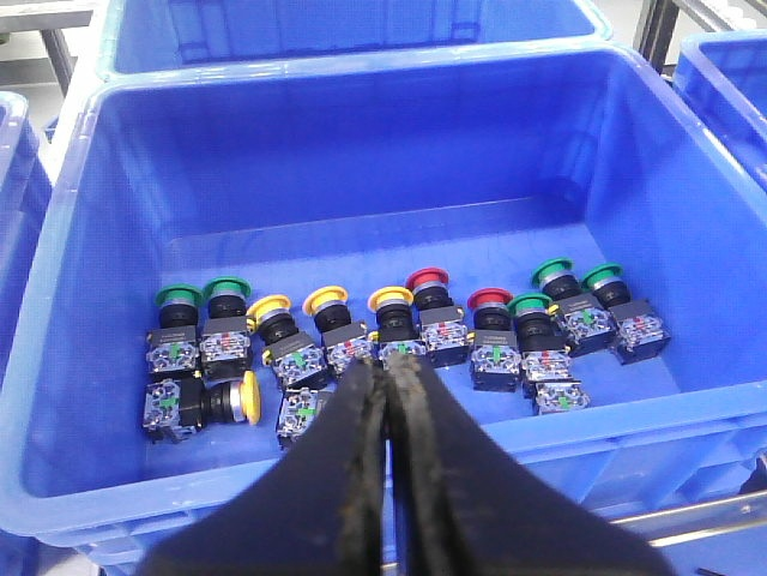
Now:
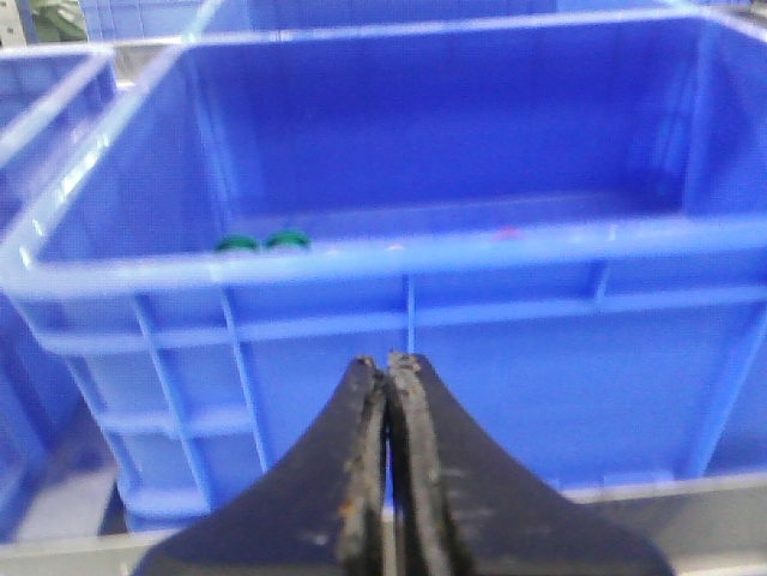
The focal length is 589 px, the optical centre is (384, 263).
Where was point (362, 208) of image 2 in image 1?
[294, 221]
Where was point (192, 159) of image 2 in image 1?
[123, 216]
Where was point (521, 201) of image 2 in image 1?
[444, 208]
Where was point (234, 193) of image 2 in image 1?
[165, 217]
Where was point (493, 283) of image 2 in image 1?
hidden
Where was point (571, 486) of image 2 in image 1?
hidden
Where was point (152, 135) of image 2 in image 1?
[87, 235]
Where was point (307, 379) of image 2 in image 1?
hidden
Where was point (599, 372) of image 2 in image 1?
hidden
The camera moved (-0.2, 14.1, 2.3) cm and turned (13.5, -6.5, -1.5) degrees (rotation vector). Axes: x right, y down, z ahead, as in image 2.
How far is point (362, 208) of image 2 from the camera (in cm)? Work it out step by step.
In image 1: (294, 221)
Lens distortion: small
Corrected for the turn = (294, 221) rotated by (-13.5, 6.5, 1.5) degrees = (361, 359)
Shift in y = 359 - 208 = 151 px
Pixels from centre = 359 - 263 = 96 px
Depth = (focal length * move down - pixels from centre * move ahead) / shift = (589 * 14.1 - 96 * 2.3) / 151 = (8304.9 - 220.8) / 151 = 8084.1 / 151 = 53.5 cm
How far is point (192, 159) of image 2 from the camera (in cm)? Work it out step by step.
In image 1: (123, 216)
Lens distortion: small
Corrected for the turn = (123, 216) rotated by (-13.5, 6.5, 1.5) degrees = (197, 349)
Shift in y = 349 - 159 = 190 px
Pixels from centre = 349 - 263 = 86 px
Depth = (focal length * move down - pixels from centre * move ahead) / shift = (589 * 14.1 - 86 * 2.3) / 190 = (8304.9 - 197.8) / 190 = 8107.1 / 190 = 42.7 cm
